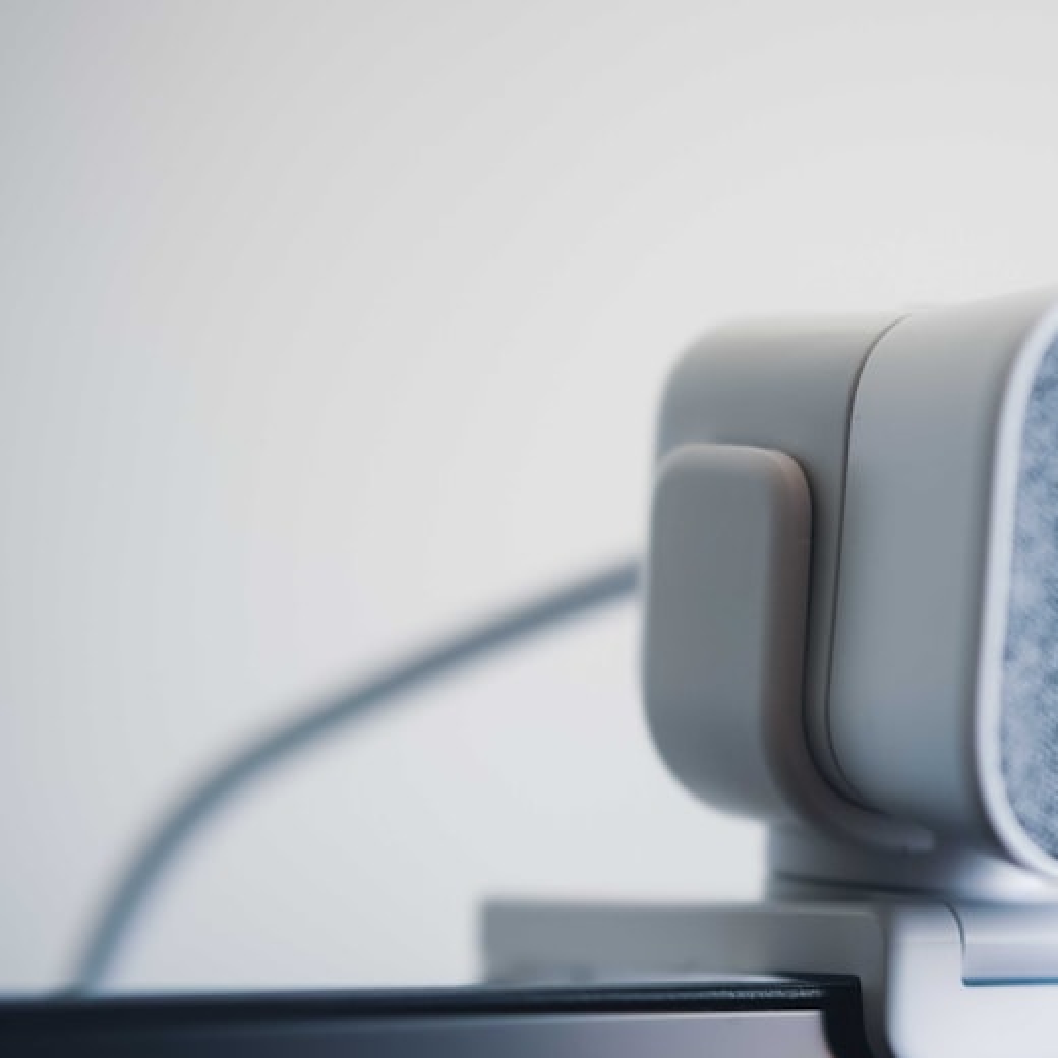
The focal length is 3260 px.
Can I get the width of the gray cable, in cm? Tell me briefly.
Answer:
The true width of the gray cable is 0.3 centimeters.
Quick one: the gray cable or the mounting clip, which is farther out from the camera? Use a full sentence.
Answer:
As for the mounting clip and the gray cable, the farther away is the gray cable.
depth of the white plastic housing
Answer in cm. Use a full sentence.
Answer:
In this image, the depth of the white plastic housing is roughly 24.4 centimeters.
